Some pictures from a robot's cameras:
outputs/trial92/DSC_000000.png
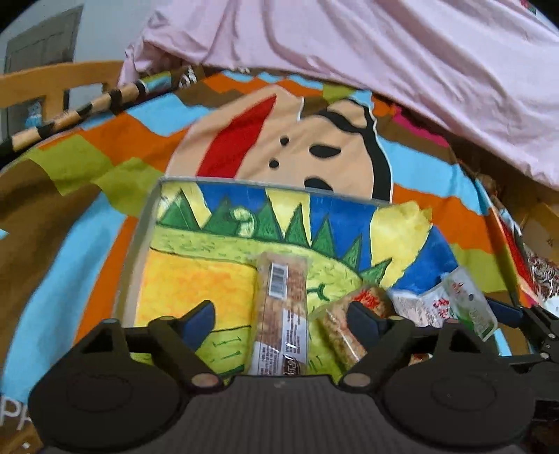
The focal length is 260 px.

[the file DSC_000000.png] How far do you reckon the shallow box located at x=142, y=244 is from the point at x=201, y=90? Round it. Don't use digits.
thirty centimetres
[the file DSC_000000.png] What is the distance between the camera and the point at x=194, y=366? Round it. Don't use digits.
six centimetres
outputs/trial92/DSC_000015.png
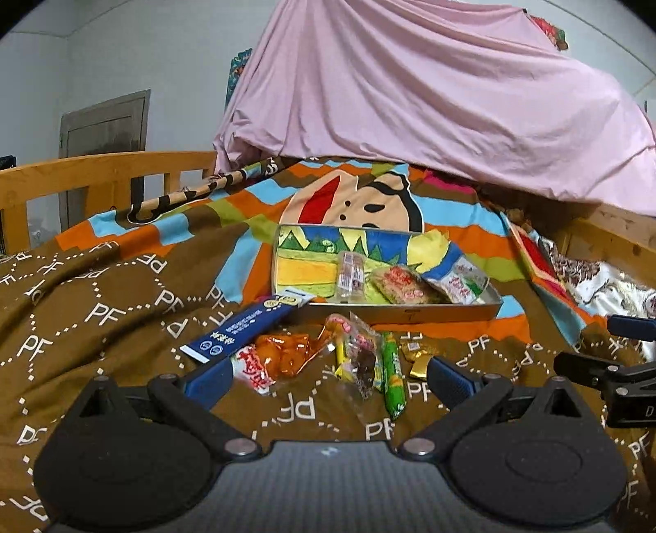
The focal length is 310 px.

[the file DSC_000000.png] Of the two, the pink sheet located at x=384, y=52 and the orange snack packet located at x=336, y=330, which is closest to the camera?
the orange snack packet
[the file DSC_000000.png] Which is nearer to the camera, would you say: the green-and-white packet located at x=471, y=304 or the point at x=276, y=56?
the green-and-white packet located at x=471, y=304
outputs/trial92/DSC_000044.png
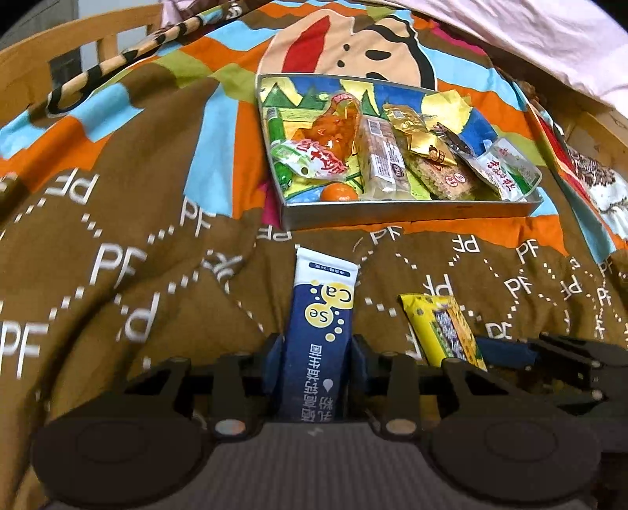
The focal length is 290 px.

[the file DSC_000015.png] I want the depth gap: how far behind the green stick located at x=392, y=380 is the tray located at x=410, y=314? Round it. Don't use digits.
twelve centimetres
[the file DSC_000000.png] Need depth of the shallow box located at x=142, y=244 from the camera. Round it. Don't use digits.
twenty centimetres
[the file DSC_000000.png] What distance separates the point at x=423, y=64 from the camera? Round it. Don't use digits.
thirty-nine centimetres
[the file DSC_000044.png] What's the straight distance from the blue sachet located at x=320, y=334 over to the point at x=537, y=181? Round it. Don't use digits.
thirty-four centimetres
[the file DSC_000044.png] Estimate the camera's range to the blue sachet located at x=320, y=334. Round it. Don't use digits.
sixteen centimetres
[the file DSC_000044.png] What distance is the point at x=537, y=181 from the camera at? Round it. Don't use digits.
twenty-eight centimetres
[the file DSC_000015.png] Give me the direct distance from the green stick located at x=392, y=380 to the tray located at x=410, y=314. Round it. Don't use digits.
fourteen centimetres
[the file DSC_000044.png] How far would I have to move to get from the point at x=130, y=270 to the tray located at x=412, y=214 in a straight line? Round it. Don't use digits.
twenty-three centimetres
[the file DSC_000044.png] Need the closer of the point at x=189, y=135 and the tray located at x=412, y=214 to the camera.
the point at x=189, y=135
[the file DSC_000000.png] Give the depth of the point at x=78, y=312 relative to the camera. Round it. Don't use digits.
fourteen centimetres
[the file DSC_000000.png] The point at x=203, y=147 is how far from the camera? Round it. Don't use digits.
twenty-nine centimetres
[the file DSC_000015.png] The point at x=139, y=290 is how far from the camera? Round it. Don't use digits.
twenty-six centimetres
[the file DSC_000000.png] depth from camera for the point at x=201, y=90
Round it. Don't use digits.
thirty-six centimetres
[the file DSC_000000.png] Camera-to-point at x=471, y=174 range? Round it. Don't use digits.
forty-three centimetres
